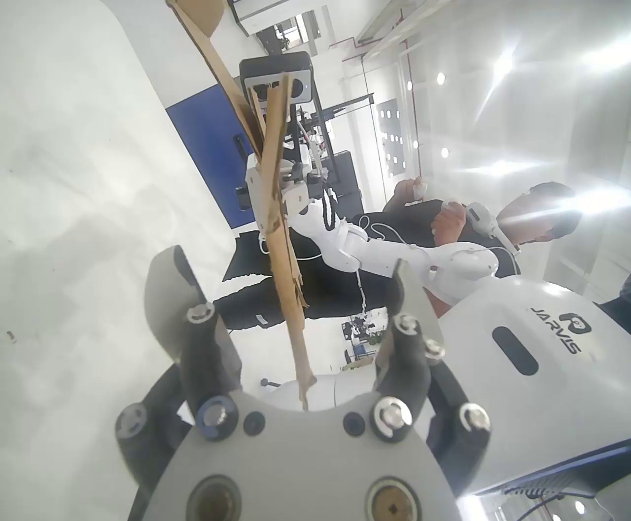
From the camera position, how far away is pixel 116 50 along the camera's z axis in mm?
410

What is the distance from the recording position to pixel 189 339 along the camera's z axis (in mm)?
72

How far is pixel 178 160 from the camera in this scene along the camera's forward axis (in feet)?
1.733

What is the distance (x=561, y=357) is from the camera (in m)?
0.239

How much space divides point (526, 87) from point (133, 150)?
5578 millimetres

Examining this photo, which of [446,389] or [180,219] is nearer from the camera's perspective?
[446,389]

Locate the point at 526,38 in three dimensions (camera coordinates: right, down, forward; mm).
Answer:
(3459, -3485, 3182)

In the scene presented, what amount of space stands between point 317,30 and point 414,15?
2.272m

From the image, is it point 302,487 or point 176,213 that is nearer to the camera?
point 302,487

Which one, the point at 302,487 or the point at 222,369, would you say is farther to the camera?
the point at 222,369

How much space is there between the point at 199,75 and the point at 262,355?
304.9 centimetres

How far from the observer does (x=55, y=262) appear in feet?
0.786

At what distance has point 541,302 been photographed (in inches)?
11.76

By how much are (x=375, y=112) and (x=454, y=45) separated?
2055 mm

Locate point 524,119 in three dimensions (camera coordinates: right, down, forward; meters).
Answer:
(3.671, -2.374, 3.658)

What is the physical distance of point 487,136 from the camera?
4.349 meters

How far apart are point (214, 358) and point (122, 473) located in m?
0.315

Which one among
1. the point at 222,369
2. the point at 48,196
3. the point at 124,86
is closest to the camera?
the point at 222,369

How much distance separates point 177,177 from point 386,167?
21.374ft

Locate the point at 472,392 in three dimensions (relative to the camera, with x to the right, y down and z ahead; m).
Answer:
(0.211, 0.169, 0.289)

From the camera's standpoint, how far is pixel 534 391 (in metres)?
0.244

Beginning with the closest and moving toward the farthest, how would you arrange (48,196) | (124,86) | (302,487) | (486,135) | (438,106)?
(302,487) → (48,196) → (124,86) → (486,135) → (438,106)

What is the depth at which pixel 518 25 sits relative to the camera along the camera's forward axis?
3.224 meters
